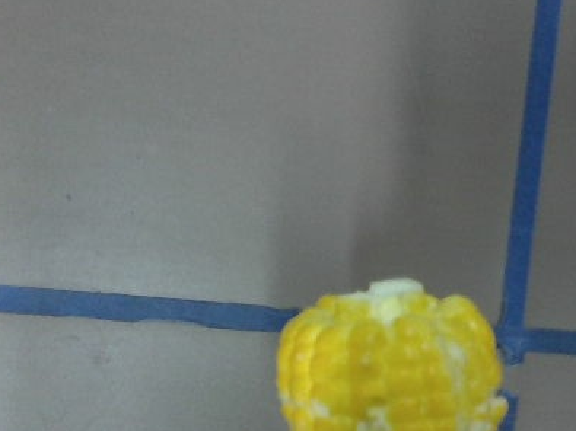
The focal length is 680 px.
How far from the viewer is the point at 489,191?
261mm

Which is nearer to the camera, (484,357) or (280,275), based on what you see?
(484,357)

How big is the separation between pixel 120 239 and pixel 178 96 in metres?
0.057

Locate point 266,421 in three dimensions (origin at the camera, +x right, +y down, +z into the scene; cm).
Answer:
(-0.8, 8.0, 26.5)

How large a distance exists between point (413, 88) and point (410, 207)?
0.149 feet

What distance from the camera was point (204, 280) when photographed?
0.261 metres

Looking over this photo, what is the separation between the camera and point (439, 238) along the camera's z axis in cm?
26.2

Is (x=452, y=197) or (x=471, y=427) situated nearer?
(x=471, y=427)

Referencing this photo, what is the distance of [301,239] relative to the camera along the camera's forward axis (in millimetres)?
261

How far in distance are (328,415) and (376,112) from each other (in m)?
0.154

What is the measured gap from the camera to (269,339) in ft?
0.859

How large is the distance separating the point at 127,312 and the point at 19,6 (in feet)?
0.383

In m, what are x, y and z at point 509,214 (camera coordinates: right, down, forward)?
(0.087, 0.000, 0.262)

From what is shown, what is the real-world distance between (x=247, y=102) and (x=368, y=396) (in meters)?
0.154

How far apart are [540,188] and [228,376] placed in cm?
14.2

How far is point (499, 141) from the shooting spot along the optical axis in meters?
0.260

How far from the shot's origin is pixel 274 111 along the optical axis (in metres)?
0.258

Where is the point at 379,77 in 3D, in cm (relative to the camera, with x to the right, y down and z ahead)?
(3.5, -5.2, 25.8)

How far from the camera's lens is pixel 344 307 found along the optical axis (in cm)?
14.1

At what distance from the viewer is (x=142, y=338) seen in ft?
0.857
